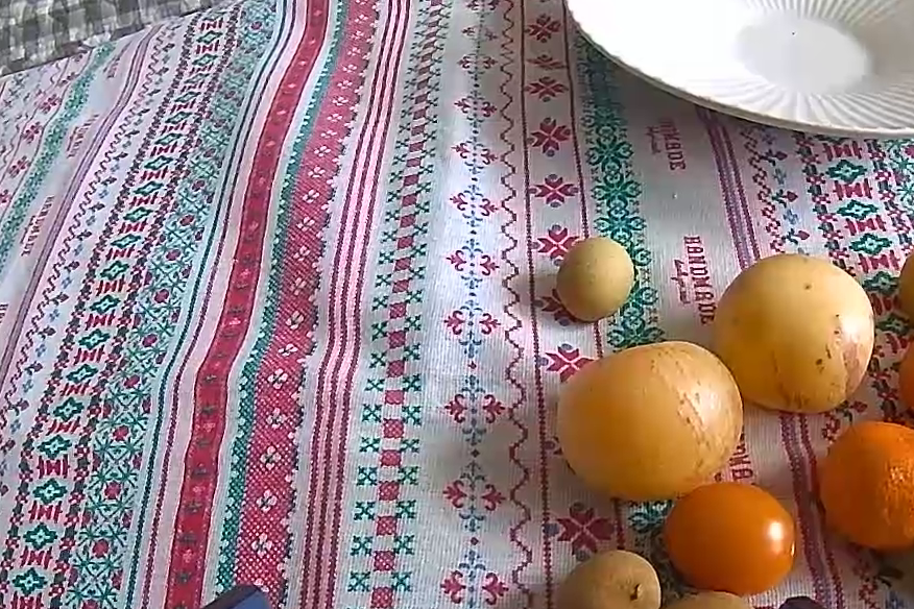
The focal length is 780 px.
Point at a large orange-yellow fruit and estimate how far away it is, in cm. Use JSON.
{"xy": [648, 423], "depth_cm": 19.1}
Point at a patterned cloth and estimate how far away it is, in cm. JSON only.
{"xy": [208, 306], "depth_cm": 28.5}
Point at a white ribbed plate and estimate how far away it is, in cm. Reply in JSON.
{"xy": [793, 14], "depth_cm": 33.3}
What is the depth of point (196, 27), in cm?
39.0
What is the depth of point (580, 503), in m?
0.229
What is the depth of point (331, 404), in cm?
24.7
